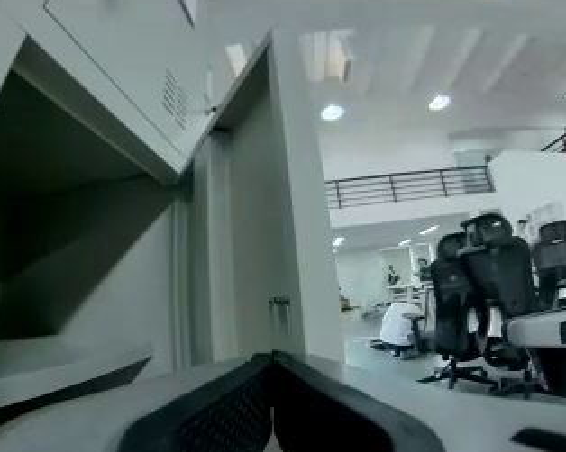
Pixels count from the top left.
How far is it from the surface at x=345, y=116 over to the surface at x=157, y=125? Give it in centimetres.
About 624.3 cm.

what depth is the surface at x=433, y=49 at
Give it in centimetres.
About 395.9 cm.

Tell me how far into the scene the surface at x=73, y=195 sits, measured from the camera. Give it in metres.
Approximately 0.368 m.

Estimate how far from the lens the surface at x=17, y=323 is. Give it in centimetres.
The depth is 32.9 cm.

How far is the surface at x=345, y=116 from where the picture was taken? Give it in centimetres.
It's roughly 584.4 cm from the lens.

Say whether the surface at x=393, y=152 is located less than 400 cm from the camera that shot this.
no

